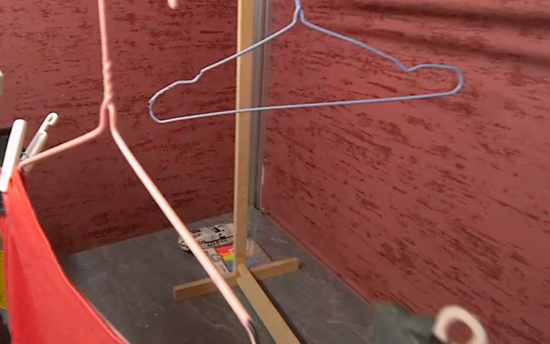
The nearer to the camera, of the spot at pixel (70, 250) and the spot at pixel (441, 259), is the spot at pixel (441, 259).
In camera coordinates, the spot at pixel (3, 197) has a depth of 30cm.
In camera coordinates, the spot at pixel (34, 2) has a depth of 65cm.
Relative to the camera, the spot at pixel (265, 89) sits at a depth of 101cm.
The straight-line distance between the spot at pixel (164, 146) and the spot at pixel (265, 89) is 29cm.
